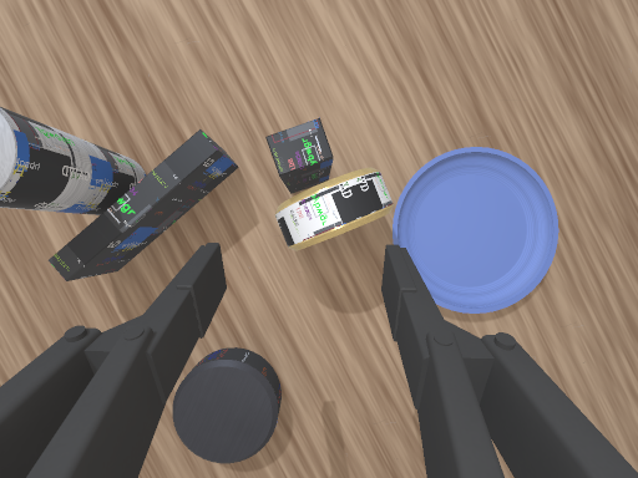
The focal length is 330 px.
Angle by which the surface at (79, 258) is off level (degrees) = 1
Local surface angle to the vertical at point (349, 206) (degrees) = 80
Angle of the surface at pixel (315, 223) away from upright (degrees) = 67
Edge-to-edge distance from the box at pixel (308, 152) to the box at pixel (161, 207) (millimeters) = 38
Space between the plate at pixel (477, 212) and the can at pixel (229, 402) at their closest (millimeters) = 142
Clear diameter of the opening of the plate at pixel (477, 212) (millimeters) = 135
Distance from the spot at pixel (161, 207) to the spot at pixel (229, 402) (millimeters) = 161
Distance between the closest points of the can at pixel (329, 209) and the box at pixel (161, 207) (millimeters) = 56
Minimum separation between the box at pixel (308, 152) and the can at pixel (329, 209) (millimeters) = 10
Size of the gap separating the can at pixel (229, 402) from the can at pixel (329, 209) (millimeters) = 100
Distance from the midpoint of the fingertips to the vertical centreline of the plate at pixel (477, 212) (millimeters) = 143
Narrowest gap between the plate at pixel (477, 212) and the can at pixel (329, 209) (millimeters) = 17
